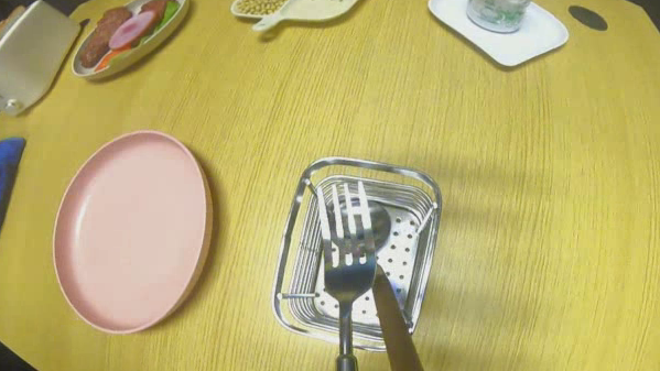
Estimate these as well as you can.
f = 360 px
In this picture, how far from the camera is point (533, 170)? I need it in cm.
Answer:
27.6 cm
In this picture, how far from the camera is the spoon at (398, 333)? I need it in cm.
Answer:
15.7 cm
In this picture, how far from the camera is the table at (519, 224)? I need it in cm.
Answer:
25.8 cm
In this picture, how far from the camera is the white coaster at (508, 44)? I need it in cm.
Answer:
33.0 cm
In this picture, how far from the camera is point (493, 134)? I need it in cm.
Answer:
29.7 cm
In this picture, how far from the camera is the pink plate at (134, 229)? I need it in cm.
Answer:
31.4 cm
